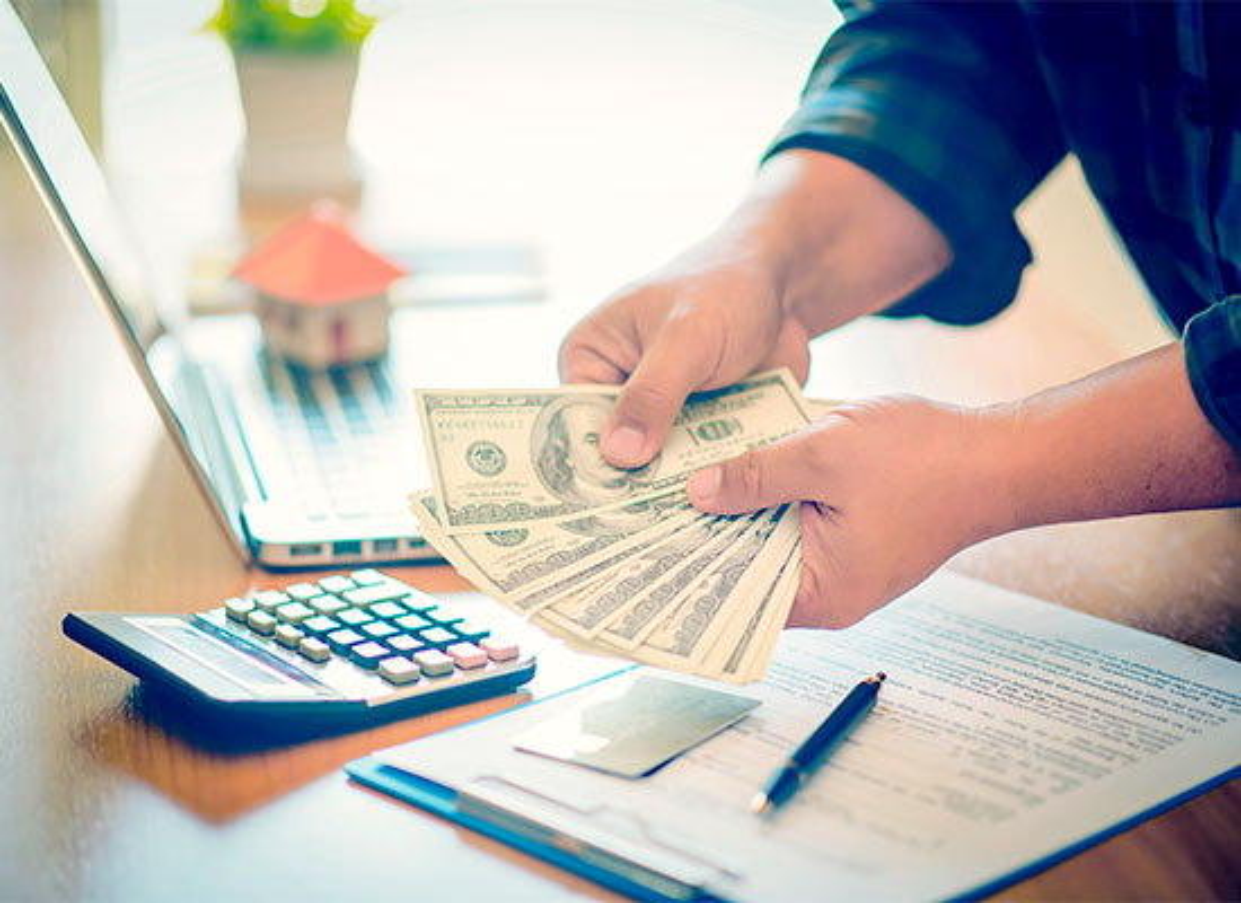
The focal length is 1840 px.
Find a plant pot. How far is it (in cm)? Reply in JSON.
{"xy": [296, 125], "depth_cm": 136.5}
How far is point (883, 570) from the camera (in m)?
0.690
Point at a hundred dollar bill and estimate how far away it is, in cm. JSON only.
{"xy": [567, 452], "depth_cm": 75.5}
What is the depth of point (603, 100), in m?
1.591
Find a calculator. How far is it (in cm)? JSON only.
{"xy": [317, 651], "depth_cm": 64.9}
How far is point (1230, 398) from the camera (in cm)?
67.8
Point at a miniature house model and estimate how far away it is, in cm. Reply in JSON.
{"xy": [321, 292], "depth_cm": 97.5}
